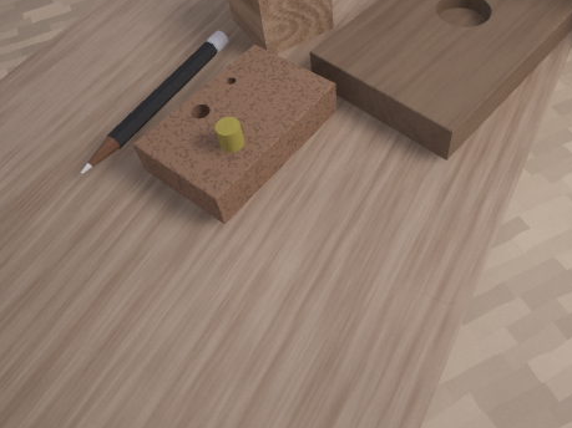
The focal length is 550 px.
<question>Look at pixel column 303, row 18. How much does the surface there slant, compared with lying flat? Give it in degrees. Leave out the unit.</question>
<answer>90</answer>
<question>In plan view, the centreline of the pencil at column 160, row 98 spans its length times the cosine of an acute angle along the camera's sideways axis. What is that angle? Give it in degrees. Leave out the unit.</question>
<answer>57</answer>
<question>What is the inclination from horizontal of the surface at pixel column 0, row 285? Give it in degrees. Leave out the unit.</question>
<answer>0</answer>
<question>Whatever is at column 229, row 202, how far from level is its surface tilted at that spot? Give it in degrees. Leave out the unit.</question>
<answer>90</answer>
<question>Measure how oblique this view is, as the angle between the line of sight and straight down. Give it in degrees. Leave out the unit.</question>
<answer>34</answer>
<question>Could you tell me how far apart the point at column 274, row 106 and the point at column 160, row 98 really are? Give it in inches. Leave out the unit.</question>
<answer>3</answer>
